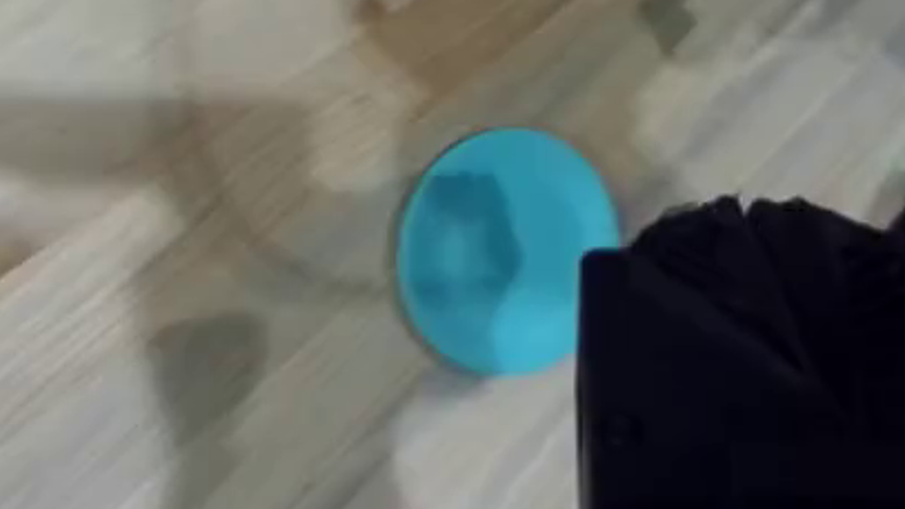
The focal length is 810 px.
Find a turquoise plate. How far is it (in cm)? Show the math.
Pixel: (508, 214)
Endpoints: (455, 361), (549, 136)
Apparent size = sqrt((549 - 455)^2 + (361 - 136)^2) = 244 px
Actual size ≈ 11.5 cm
Distance from the camera = focal length * actual size / apparent size = 810 * 11.5 / 244 = 38.2 cm
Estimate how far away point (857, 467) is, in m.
0.107
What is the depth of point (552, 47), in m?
0.410
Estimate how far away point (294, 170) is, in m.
0.343
